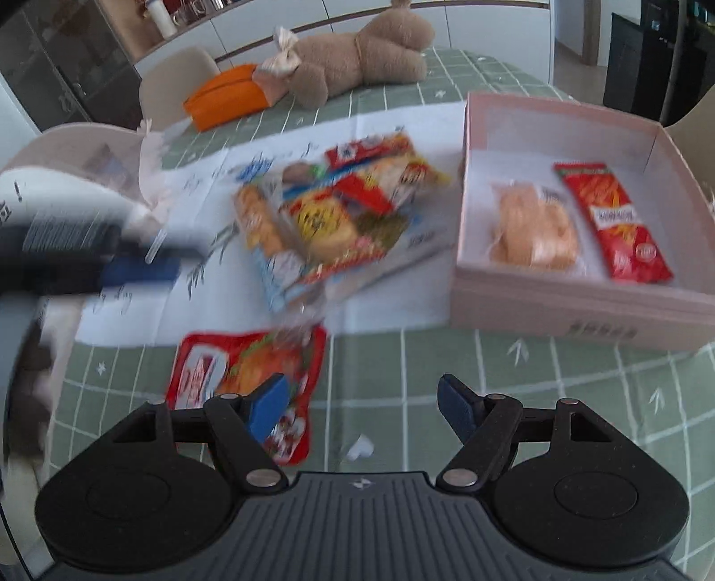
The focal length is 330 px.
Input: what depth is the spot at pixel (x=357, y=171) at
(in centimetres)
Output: 25.7 centimetres
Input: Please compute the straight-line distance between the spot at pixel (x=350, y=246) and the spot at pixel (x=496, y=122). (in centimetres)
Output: 18.2 centimetres
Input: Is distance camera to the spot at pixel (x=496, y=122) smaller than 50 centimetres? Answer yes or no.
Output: yes
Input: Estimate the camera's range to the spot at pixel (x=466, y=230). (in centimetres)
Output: 23.8 centimetres
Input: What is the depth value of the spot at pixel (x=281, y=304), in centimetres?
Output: 21.3 centimetres
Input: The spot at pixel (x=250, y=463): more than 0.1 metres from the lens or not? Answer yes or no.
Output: no
